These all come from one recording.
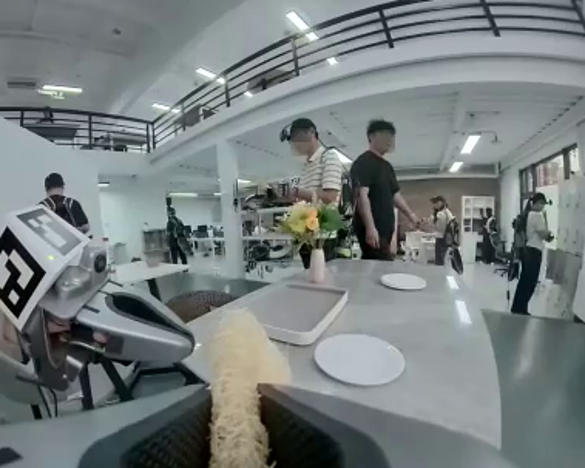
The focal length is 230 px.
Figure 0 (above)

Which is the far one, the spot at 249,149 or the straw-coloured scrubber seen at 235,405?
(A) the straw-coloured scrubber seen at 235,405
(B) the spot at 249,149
(B)
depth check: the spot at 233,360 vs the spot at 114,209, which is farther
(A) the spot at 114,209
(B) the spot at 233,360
(A)
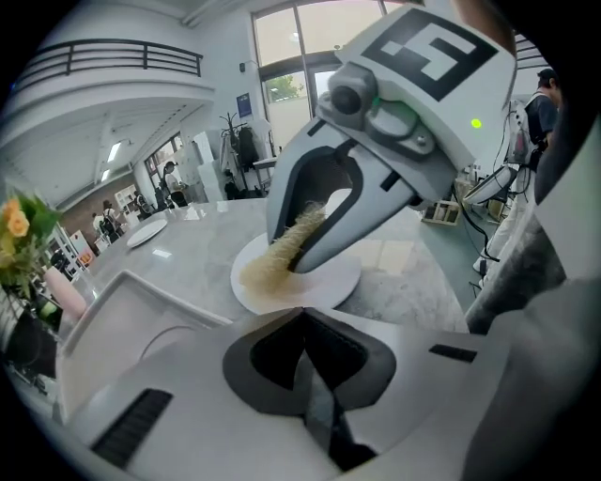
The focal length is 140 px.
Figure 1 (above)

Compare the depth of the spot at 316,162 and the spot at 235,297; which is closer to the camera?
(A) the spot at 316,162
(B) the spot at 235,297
(A)
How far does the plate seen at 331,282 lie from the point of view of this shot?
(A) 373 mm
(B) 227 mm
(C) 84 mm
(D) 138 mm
(D)
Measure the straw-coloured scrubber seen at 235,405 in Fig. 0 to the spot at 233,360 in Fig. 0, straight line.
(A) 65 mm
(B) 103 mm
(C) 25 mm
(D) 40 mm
(C)
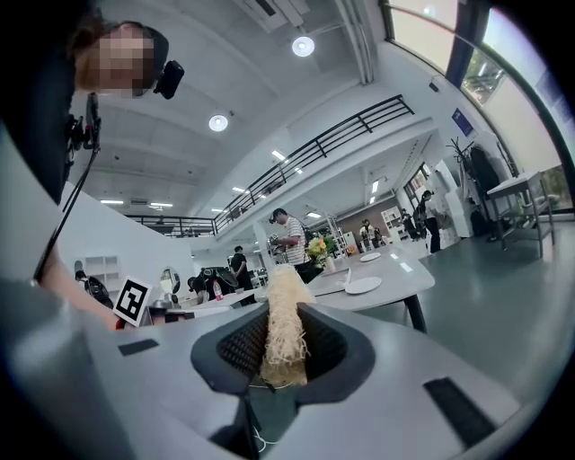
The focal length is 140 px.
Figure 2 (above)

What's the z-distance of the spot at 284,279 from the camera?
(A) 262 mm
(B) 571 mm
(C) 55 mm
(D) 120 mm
(D)
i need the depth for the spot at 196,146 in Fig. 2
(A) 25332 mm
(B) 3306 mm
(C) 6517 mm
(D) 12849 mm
(B)
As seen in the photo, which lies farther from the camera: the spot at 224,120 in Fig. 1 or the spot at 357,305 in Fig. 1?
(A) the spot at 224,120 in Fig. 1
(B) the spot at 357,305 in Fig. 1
(A)
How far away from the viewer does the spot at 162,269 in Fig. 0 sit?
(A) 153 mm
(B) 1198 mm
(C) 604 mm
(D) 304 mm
(B)
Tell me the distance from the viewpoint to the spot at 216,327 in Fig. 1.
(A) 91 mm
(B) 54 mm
(A)
